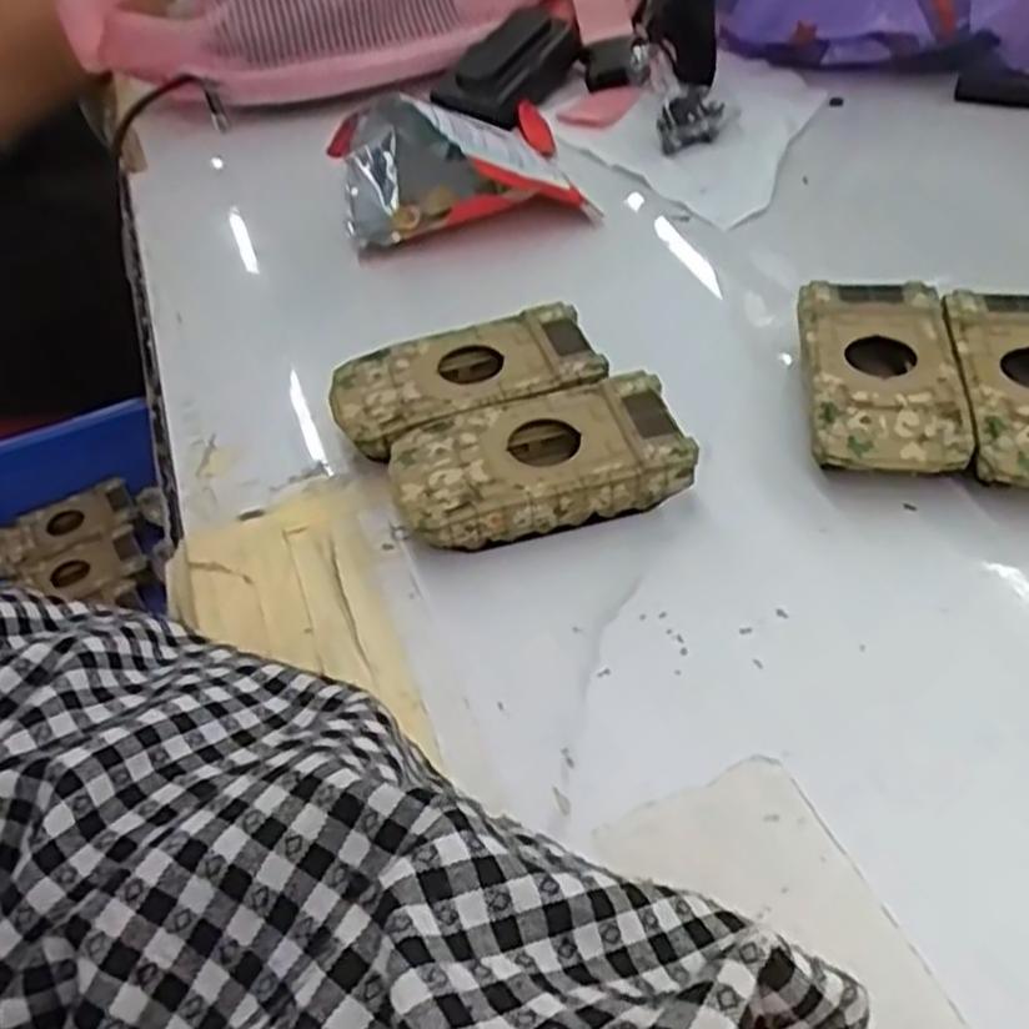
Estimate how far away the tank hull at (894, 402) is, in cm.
34.7
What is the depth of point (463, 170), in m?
0.43
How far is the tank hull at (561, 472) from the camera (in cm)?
33.2
